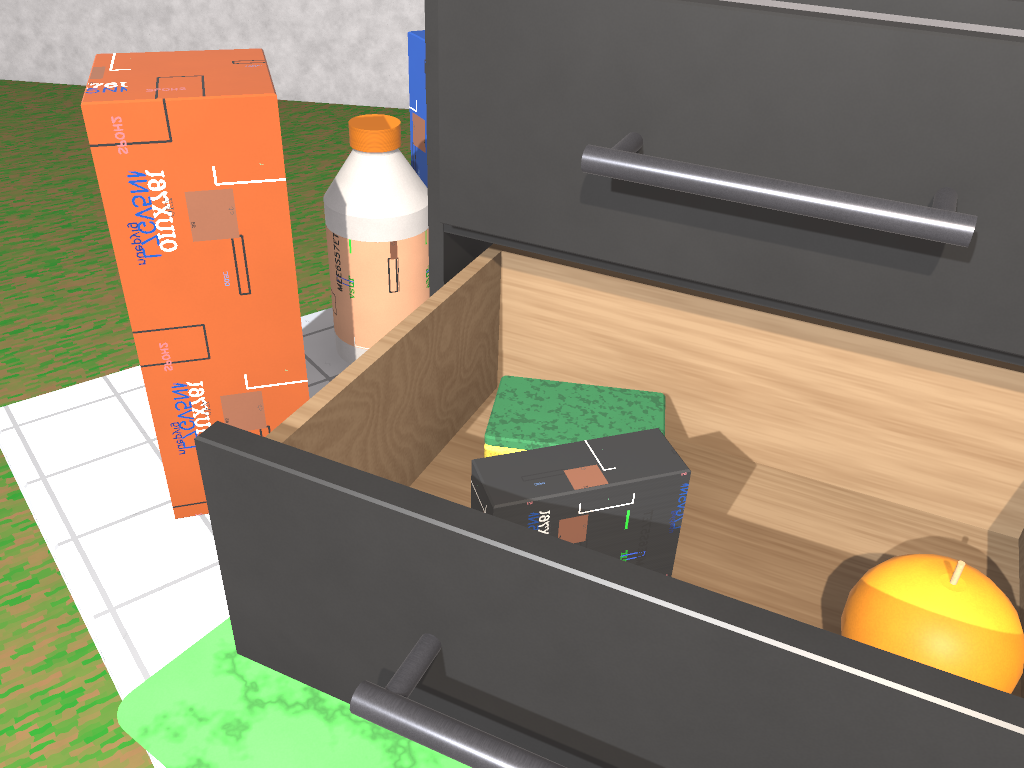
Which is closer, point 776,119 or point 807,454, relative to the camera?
point 776,119

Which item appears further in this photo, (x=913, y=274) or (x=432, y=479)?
(x=432, y=479)

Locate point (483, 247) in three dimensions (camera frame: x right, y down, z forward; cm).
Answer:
(-1.6, -7.7, 50.5)

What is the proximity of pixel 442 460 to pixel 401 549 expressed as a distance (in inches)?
7.50

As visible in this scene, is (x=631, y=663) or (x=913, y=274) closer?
(x=631, y=663)

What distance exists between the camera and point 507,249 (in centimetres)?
49.5

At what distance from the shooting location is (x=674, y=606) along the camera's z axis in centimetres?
25.4

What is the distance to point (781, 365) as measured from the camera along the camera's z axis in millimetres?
456

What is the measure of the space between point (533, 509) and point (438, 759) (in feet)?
0.35

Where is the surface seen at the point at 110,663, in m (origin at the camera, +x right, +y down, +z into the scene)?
(-0.171, 0.119, 0.383)

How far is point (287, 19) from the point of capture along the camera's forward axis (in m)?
3.30

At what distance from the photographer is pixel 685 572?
41.9 centimetres

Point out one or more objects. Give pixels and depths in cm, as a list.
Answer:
- box (200, 243): 38.1 cm

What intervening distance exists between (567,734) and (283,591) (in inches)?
4.57

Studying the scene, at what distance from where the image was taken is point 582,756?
306 millimetres

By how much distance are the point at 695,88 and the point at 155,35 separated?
356.3 cm

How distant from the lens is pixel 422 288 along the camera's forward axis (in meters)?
0.56

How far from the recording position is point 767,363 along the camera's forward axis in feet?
1.50
